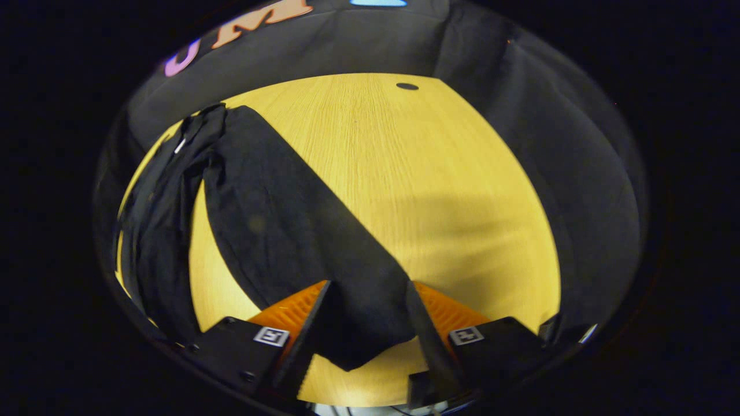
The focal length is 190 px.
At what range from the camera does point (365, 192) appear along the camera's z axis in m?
0.188

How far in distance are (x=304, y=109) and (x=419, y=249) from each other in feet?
1.035

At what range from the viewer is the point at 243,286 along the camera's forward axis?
141mm

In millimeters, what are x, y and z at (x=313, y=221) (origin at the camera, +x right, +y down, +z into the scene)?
(-48, -5, 170)

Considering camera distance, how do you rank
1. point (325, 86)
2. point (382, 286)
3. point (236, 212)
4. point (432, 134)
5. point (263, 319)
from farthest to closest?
point (325, 86) > point (432, 134) > point (236, 212) > point (382, 286) > point (263, 319)

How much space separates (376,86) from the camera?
321mm

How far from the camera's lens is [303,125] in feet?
0.787

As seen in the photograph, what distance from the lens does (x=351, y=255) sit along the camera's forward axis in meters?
0.158

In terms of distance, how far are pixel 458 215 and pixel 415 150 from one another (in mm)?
108

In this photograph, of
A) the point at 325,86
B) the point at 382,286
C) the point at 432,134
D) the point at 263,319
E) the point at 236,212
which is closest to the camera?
the point at 263,319

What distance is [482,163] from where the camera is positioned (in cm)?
21.9

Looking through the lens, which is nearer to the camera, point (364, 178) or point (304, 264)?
point (304, 264)

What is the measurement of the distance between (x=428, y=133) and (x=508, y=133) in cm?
61.9

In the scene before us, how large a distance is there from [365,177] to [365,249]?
88 mm

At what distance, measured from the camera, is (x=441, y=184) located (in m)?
0.198

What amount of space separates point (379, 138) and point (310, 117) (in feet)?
0.420

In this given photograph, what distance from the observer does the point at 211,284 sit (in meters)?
0.141

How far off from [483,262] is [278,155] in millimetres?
274

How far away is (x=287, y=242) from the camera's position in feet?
0.526

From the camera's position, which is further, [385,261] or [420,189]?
[420,189]

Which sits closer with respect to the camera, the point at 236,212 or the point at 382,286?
the point at 382,286

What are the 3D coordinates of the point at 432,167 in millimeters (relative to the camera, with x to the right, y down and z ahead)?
(80, -79, 208)

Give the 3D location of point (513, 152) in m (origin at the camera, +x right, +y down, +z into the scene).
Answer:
(0.594, -0.335, 0.539)
